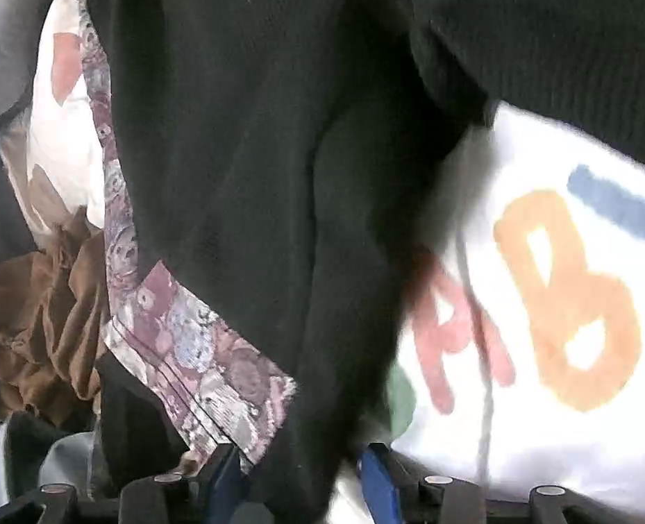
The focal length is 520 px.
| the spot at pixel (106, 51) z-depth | 13.1 inches. |
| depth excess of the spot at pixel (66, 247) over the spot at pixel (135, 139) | 5.2 inches. |
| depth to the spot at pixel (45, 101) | 18.6 inches. |
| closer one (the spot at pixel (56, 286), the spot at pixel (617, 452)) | The spot at pixel (617, 452). |
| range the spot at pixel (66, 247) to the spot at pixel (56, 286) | 1.5 inches. |
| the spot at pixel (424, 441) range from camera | 5.4 inches. |
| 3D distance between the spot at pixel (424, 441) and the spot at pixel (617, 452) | 2.4 inches. |
